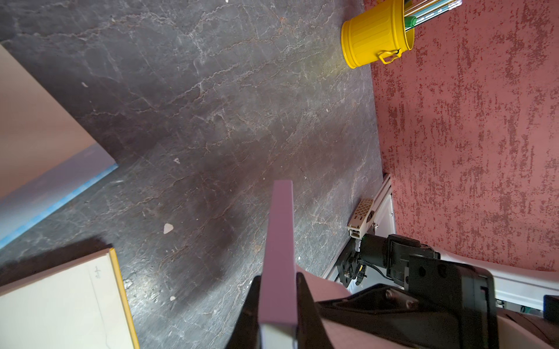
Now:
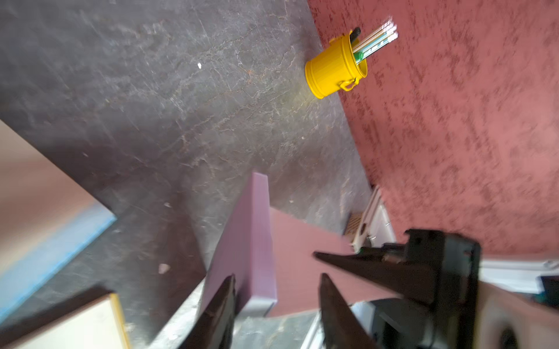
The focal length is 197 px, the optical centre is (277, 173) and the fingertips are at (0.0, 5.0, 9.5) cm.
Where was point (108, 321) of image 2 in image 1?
[106, 277]
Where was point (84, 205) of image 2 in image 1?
[83, 146]
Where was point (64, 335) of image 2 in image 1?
[56, 286]
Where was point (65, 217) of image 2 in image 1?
[59, 156]
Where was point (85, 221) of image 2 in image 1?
[82, 165]
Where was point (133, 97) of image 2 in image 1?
[145, 22]
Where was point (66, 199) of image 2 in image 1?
[62, 136]
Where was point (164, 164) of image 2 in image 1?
[176, 112]
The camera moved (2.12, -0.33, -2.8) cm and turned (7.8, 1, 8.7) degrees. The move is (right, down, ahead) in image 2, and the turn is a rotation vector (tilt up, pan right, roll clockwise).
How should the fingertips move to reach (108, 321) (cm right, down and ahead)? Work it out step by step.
In image 1: (106, 277)
Lens distortion: small, but non-square pixels can throw off triangulation
Depth ≈ 15.5 cm
Right of the camera ≈ -13.4 cm
Down from the camera ≈ 11.0 cm
From the fingertips = (right, down, depth) − fingertips = (-13.4, 11.0, 15.5) − (0.0, 5.0, 9.5) = (-13.4, 6.0, 6.0) cm
Between the fingers? no
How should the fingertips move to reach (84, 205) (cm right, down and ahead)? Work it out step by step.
In image 1: (83, 146)
Lens distortion: small
With the camera's turn undone = (83, 146) rotated by (-7.8, -1, -8.7) degrees = (76, 203)
Shift in x = 76 − 84 = -8 px, too small to triangulate
Depth ≈ 16.1 cm
Right of the camera ≈ -15.9 cm
Down from the camera ≈ 2.5 cm
From the fingertips = (right, down, depth) − fingertips = (-15.9, 2.5, 16.1) − (0.0, 5.0, 9.5) = (-15.9, -2.5, 6.6) cm
Between the fingers? no
